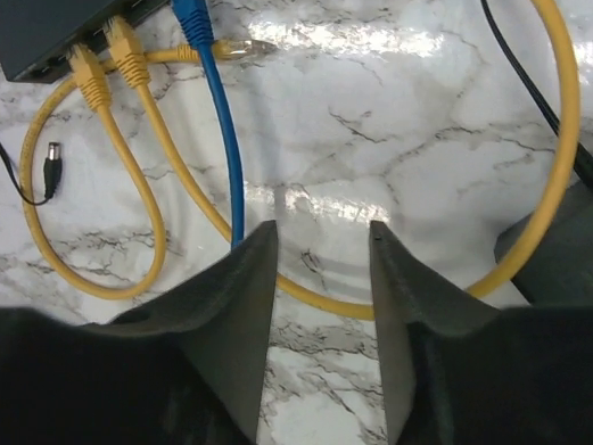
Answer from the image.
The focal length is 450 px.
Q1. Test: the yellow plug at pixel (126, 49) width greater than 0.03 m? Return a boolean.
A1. False

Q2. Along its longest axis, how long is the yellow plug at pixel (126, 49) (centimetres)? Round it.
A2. That's around 4 cm.

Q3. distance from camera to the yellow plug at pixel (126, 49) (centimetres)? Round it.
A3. That's 21 cm.

